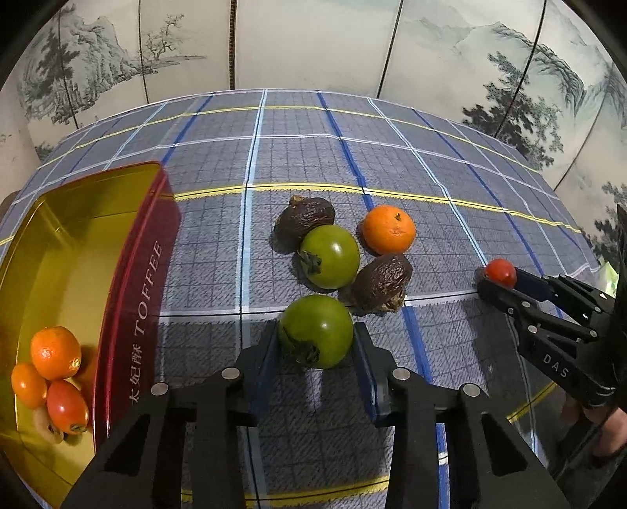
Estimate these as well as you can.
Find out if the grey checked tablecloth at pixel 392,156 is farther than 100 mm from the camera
Yep.
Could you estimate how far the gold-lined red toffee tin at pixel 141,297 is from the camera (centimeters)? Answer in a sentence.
The camera is separated from the gold-lined red toffee tin at pixel 141,297 by 10.4 cm.
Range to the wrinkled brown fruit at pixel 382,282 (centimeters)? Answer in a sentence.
From where the picture was taken, the wrinkled brown fruit at pixel 382,282 is about 11.8 cm away.
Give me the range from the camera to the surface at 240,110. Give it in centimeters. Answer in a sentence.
The surface at 240,110 lies at roughly 30.1 cm from the camera.
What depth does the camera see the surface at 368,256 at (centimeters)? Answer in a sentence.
The camera is separated from the surface at 368,256 by 16.8 cm.
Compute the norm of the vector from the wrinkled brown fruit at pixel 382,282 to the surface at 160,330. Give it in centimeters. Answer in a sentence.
As the crow flies, the wrinkled brown fruit at pixel 382,282 to the surface at 160,330 is 13.1 cm.
